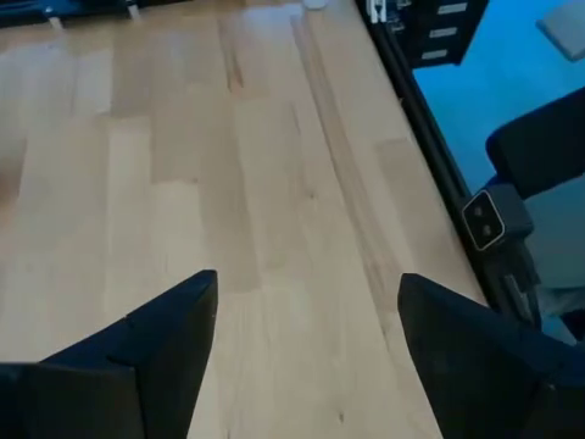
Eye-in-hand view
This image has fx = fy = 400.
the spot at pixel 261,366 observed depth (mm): 319
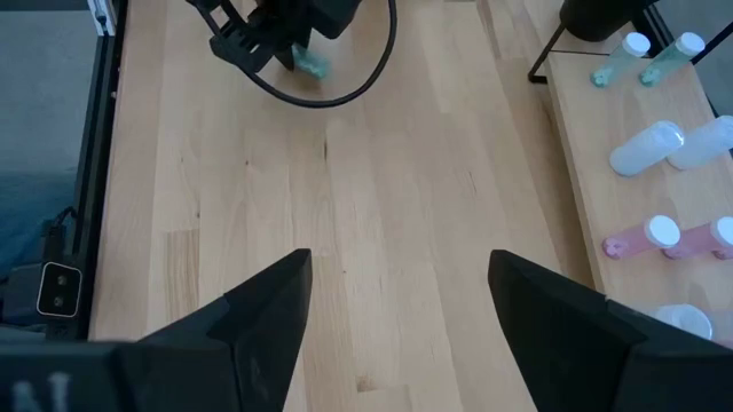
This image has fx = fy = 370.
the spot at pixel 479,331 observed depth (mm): 372
